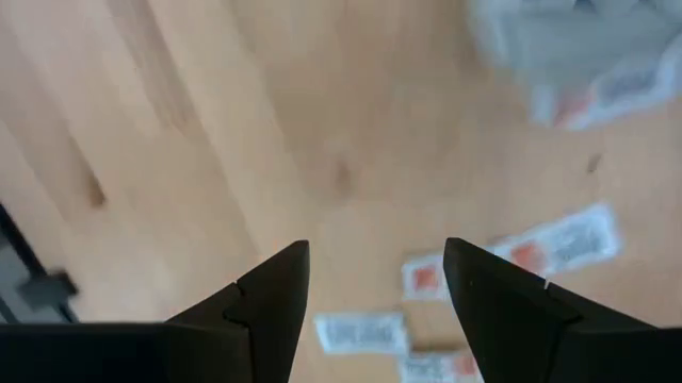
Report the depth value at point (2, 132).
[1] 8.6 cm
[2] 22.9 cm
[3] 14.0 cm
2

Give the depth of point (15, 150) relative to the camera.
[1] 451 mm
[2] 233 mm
2

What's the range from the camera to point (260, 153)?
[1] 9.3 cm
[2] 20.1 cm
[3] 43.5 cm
2

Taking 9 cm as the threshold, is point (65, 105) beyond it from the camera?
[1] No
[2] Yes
2

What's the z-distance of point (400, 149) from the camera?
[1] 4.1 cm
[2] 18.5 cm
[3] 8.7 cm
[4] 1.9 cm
2

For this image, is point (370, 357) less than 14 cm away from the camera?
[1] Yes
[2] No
2

